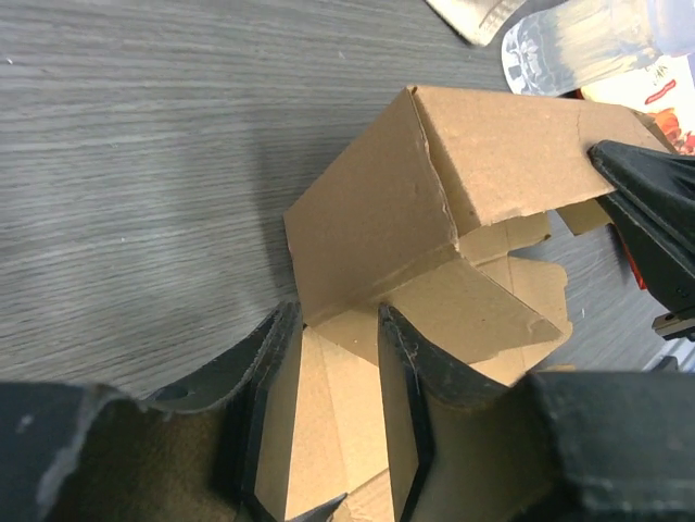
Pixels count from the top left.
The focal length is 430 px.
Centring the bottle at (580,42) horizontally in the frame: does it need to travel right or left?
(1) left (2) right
(1)

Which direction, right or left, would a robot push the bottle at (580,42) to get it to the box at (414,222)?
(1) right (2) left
(2)

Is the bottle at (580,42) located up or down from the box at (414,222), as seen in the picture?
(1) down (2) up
(2)

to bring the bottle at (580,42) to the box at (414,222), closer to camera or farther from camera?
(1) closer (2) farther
(1)

